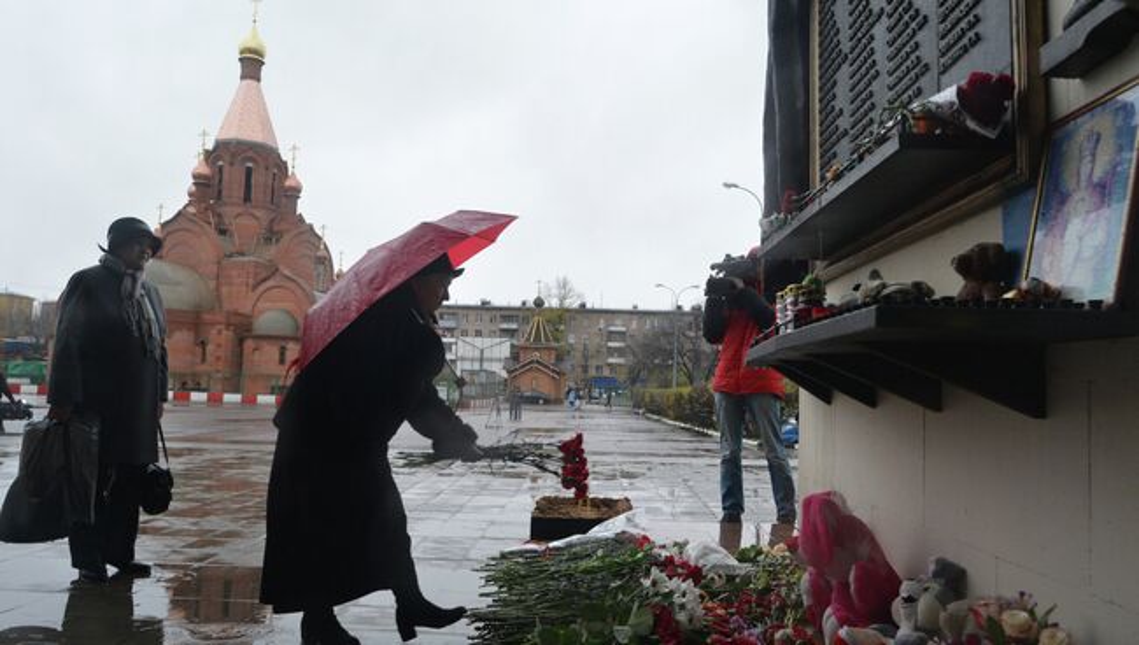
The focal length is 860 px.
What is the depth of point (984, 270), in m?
2.44
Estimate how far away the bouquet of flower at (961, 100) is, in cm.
250.6
